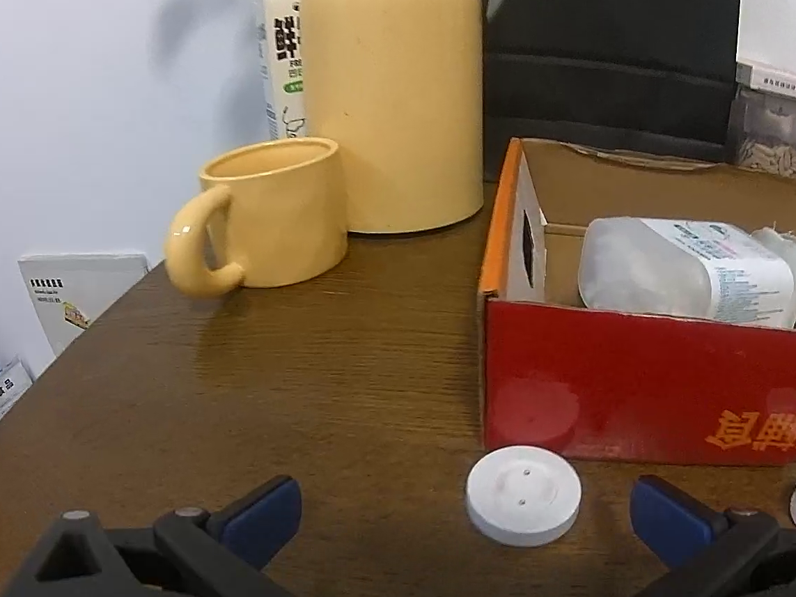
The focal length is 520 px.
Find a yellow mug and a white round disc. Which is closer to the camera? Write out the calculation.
Yellow mug: at (268, 213), depth ≈ 28.7 cm
White round disc: at (524, 504), depth ≈ 17.1 cm
Compare the depths: 17.1 < 28.7
Closer: white round disc
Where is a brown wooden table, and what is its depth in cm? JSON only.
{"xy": [345, 389], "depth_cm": 23.6}
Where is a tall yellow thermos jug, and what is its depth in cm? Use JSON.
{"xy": [394, 60], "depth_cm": 30.6}
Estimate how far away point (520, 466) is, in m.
0.185
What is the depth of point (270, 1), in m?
0.349
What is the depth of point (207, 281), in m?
0.274
